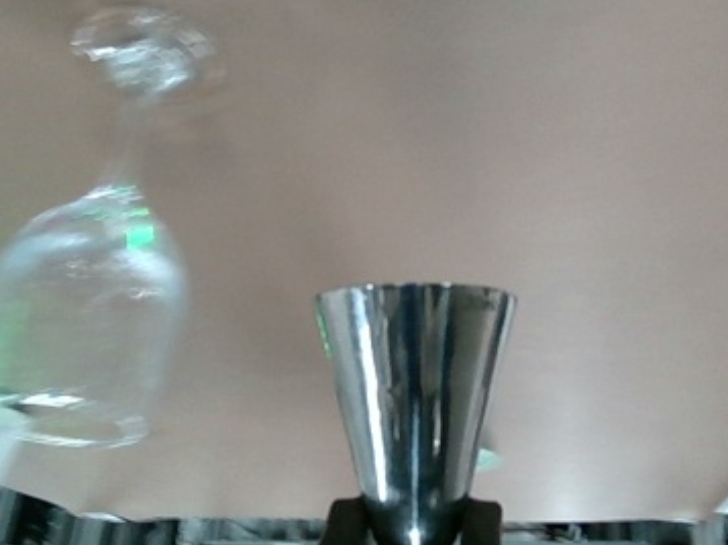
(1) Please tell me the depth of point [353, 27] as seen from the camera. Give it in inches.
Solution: 15.4 in
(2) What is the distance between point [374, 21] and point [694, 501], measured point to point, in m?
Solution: 1.180 m
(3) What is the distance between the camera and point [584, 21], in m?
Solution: 0.370 m
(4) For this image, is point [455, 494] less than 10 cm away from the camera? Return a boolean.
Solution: False
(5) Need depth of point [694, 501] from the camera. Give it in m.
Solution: 1.288 m
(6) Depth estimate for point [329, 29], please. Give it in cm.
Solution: 39.3 cm
